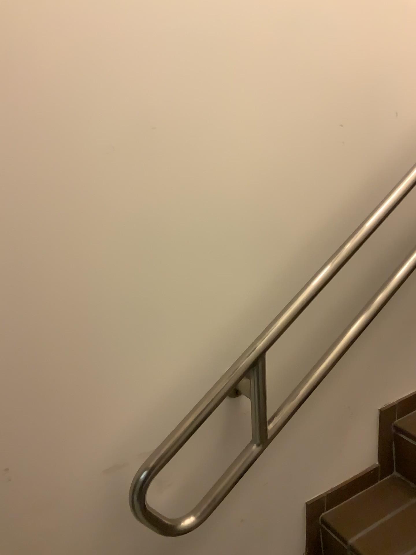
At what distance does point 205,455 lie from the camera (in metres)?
1.03

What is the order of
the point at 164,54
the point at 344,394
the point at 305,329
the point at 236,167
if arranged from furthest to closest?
1. the point at 344,394
2. the point at 305,329
3. the point at 236,167
4. the point at 164,54

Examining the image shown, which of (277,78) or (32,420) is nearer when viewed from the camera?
(32,420)

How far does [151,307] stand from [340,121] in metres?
0.59

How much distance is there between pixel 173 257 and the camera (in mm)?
888

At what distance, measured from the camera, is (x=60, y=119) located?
73 centimetres

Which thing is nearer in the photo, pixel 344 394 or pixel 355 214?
pixel 355 214

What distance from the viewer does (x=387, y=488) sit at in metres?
1.32

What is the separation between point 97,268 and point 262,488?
27.9 inches

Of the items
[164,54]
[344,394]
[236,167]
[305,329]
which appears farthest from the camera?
[344,394]

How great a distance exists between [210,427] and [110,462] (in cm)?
23

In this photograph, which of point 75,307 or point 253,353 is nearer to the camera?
point 75,307

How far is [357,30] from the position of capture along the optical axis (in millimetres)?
1002

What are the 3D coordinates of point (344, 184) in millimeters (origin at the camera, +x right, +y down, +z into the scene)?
(318, -202, 1074)

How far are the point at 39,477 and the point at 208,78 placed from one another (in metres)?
0.79

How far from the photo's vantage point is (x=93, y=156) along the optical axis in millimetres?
772

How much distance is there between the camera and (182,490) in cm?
102

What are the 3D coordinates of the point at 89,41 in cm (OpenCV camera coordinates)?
(-19, -36, 73)

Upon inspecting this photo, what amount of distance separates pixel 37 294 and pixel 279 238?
20.2 inches

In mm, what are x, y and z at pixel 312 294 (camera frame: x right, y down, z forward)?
(246, 55, 1088)

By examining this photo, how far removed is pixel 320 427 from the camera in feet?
3.95

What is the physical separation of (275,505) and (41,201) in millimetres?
937

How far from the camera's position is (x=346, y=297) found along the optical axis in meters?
1.15
